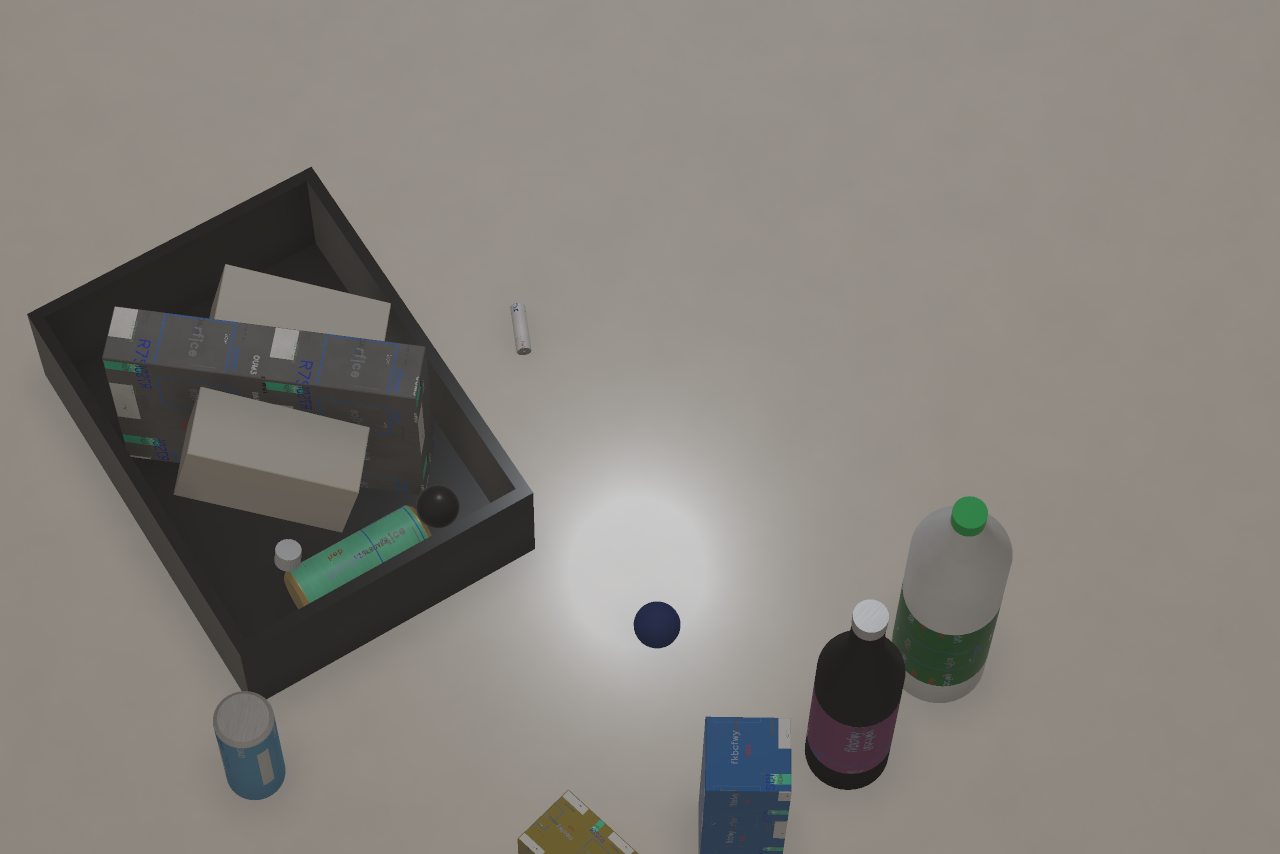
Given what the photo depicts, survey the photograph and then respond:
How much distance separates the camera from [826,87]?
3466mm

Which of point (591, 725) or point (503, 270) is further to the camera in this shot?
point (503, 270)

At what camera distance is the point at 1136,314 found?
132.07 inches

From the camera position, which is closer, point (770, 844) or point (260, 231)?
point (770, 844)

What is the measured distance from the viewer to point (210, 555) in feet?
10.576

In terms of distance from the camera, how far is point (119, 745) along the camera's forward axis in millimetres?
3141

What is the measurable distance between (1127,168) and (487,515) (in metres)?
0.766

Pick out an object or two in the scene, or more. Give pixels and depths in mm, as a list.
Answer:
- bottle (951, 600): 2968 mm
- ball (437, 506): 3162 mm

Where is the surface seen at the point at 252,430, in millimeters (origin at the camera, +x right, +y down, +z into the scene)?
(-345, 3, 3108)

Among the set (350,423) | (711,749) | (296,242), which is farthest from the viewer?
(296,242)

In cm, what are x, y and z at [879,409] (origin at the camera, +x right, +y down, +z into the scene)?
(22.7, -1.7, 330.5)

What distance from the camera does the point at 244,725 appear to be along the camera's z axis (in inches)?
118.41

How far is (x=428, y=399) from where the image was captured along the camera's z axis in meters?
3.179

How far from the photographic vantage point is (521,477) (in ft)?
10.282

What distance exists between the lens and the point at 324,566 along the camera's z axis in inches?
124.49

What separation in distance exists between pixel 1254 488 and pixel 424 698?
0.801 metres

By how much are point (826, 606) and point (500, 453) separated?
0.336 m

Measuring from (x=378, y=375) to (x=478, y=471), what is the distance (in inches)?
7.33
